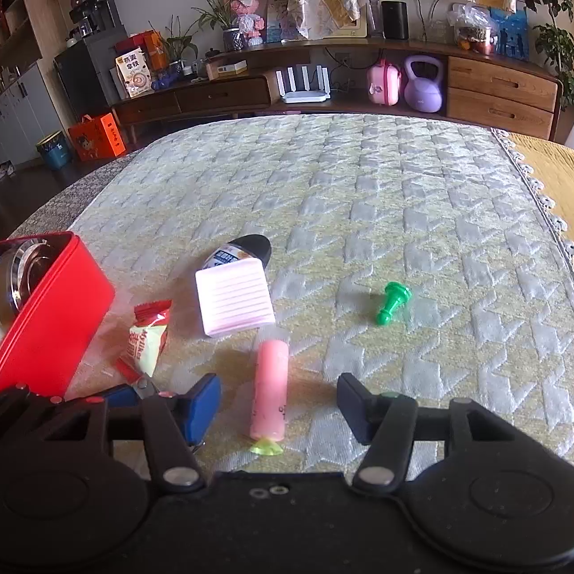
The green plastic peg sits 7 inches from the camera.
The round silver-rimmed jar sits 6 inches from the camera.
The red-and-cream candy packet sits 7 inches from the camera.
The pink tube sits 6 inches from the camera.
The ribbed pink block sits 8 inches from the camera.
